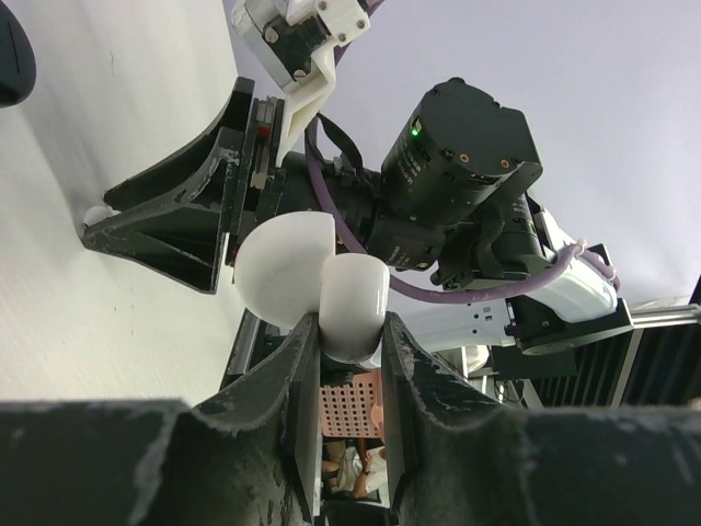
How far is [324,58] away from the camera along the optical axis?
0.19 m

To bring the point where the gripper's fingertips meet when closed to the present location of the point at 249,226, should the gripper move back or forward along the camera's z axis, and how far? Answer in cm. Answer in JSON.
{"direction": "forward", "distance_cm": 8.8}

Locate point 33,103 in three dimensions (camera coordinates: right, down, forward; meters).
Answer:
(-0.167, -0.081, 0.217)

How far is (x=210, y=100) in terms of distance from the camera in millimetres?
501

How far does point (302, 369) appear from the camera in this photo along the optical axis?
94mm

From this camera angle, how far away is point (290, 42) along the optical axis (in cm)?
18.4

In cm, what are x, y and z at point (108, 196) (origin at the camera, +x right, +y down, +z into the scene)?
(-15.5, -4.1, 26.5)

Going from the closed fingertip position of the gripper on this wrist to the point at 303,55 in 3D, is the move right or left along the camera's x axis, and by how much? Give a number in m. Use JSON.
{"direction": "left", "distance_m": 0.021}

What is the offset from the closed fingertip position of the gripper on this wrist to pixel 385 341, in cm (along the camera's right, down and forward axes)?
(1.0, 0.1, -3.8)

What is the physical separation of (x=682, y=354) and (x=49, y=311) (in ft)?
9.61

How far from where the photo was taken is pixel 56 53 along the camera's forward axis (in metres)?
0.24

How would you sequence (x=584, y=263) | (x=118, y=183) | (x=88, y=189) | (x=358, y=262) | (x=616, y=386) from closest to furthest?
(x=358, y=262)
(x=88, y=189)
(x=118, y=183)
(x=584, y=263)
(x=616, y=386)

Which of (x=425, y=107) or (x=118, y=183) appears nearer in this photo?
(x=425, y=107)

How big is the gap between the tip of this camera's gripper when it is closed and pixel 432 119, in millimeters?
100

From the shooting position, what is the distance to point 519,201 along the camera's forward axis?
10.90 inches

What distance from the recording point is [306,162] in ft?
0.78

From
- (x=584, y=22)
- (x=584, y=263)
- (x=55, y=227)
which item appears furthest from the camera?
(x=584, y=22)

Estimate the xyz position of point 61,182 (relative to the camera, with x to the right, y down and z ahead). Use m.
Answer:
(-0.162, -0.044, 0.232)

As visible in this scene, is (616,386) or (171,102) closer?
(171,102)

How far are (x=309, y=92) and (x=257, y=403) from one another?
16.5 centimetres

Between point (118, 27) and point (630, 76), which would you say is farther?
point (630, 76)

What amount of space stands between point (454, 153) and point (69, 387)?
0.23m

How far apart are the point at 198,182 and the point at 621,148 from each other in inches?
31.86

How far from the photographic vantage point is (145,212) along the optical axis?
0.23m

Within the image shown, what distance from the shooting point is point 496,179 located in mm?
192

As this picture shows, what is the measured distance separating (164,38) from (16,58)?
0.768 feet

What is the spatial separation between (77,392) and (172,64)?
0.31 meters
